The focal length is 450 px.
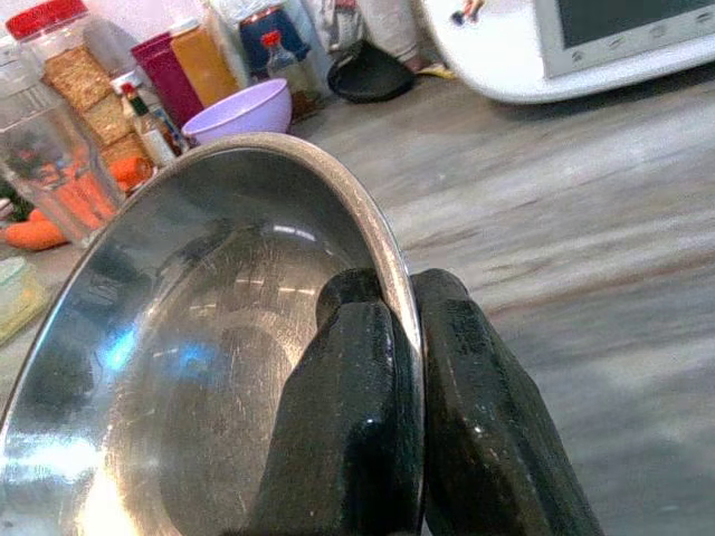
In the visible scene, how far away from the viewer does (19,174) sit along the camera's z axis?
0.372 m

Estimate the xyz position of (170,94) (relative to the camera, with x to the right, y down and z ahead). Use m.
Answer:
(-0.246, -0.219, 0.594)

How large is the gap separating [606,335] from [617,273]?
36mm

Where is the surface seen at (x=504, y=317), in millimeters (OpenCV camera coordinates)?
(64, 25, 198)

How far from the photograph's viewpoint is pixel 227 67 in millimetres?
587

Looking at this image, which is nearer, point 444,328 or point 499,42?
point 444,328

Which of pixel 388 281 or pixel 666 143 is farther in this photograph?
pixel 666 143

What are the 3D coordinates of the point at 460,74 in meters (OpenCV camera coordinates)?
(0.077, -0.140, 0.339)

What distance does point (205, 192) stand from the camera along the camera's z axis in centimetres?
15.3

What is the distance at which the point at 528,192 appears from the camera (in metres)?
0.267

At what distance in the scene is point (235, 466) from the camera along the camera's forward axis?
13.8 cm

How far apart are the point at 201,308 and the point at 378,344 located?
0.388ft

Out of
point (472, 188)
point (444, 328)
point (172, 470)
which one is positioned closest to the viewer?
point (444, 328)

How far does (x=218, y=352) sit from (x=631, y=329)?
0.501 feet

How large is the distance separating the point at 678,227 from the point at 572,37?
16.5 cm

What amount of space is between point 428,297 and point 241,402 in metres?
0.090

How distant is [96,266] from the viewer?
6.44 inches

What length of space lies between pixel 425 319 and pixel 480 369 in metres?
0.014

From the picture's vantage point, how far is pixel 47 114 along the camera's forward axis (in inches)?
14.10

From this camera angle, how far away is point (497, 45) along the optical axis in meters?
0.321

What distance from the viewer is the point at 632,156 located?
257 mm

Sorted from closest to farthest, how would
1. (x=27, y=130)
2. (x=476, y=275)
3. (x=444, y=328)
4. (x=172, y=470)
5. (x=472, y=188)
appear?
(x=444, y=328), (x=172, y=470), (x=476, y=275), (x=472, y=188), (x=27, y=130)

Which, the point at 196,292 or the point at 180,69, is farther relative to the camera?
the point at 180,69
